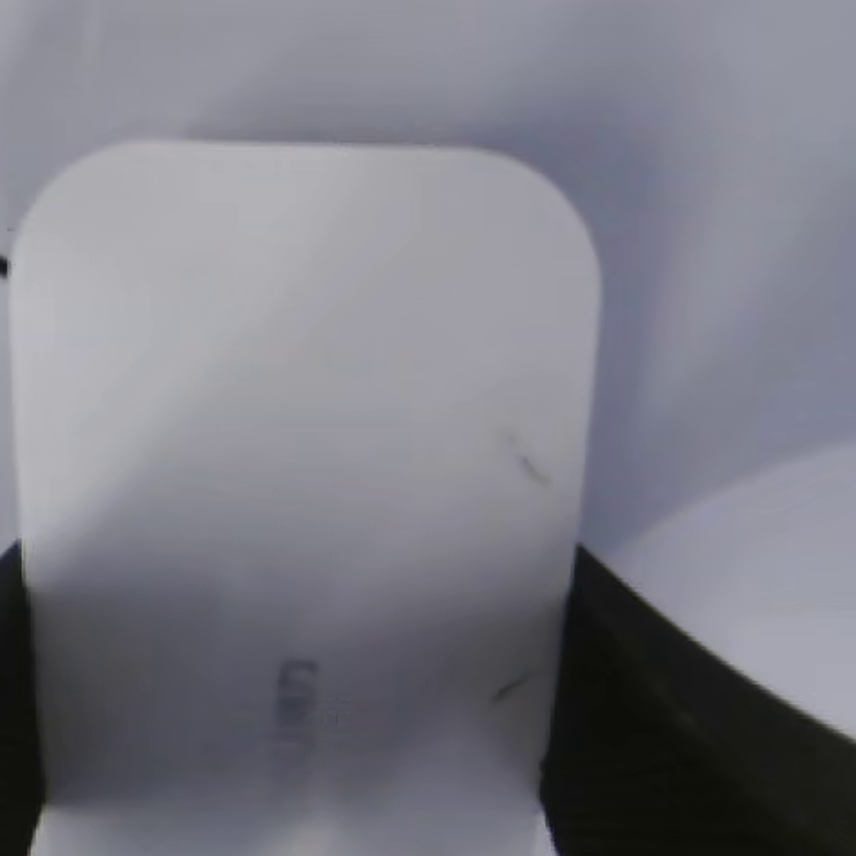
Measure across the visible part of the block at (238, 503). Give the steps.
Physical size: about 6.2 cm
Edges: (18, 503), (580, 503)
Size in the image = 580 - 18 = 562 px
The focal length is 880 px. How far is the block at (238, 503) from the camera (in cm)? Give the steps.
Distance from the camera = focal length * physical size / size in the image = 880 * 6.2 / 562 = 9.7 cm
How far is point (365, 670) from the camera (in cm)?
10.1
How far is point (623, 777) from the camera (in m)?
0.086
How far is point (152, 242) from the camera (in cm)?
9.1
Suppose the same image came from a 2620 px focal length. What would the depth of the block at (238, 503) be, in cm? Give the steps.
Distance from the camera = focal length * physical size / size in the image = 2620 * 6.2 / 562 = 28.9 cm
